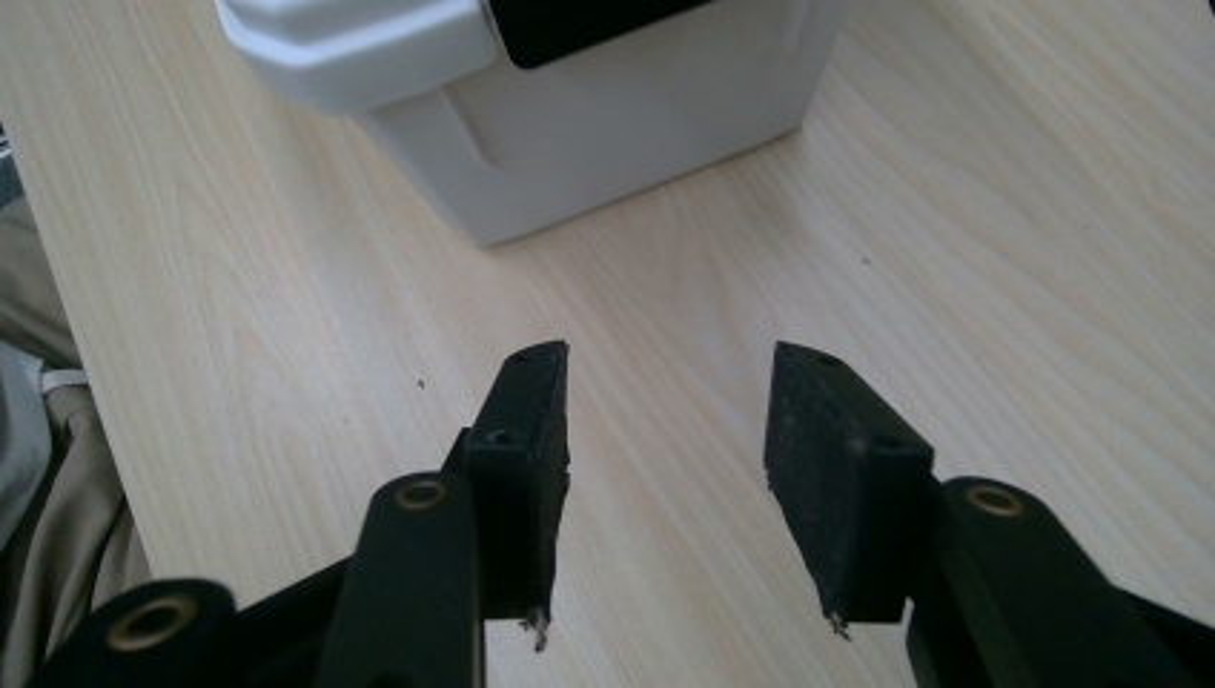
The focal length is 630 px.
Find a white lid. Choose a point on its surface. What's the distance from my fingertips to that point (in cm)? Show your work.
Where the fingertips would meet: pixel (655, 380), depth ≈ 11.2 cm
White lid: pixel (348, 55), depth ≈ 13.4 cm
Ahead = object depth - fingertip depth = 13.4 - 11.2 = 2.2 cm
Right of the fingertips ≈ -6.5 cm
Down from the fingertips ≈ -6.9 cm
Straight-line distance = sqrt(ahead^2 + right^2 + down^2) = sqrt(2.2^2 + (-6.5)^2 + (-6.9)^2) = 9.7 cm
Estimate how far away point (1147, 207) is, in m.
0.244
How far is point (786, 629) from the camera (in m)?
0.220
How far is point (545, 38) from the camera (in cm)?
14.0
